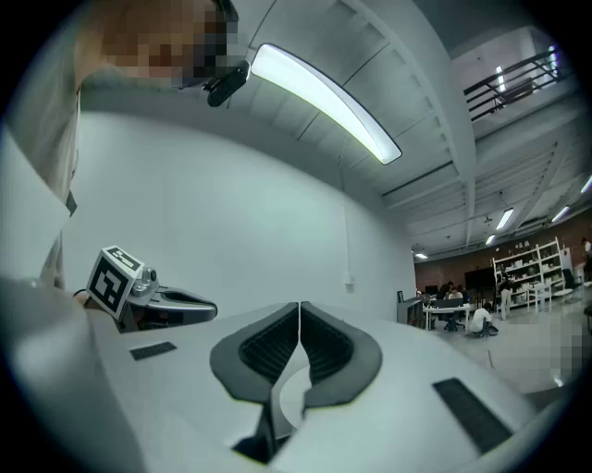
Q1. What's the camera's distance to the point at [366, 211]? A rough figure will do.
A1. 164 centimetres

Q2. What's the camera's distance to the point at [278, 145]? A rough figure will do.
A2. 114 centimetres

Q3. What's the camera's distance to the point at [184, 188]? A rough figure will do.
A3. 67 centimetres

Q4. What's the camera's distance to the point at [232, 117]? A rough figure will do.
A4. 94 centimetres

Q5. What's the camera's distance to the point at [204, 163]? A rough figure will do.
A5. 76 centimetres

Q6. What's the camera's distance to the point at [352, 187]? A rough figure will do.
A6. 161 centimetres

Q7. Looking at this photo, what's the depth of the point at [396, 243]? A rough figure will do.
A7. 192 centimetres

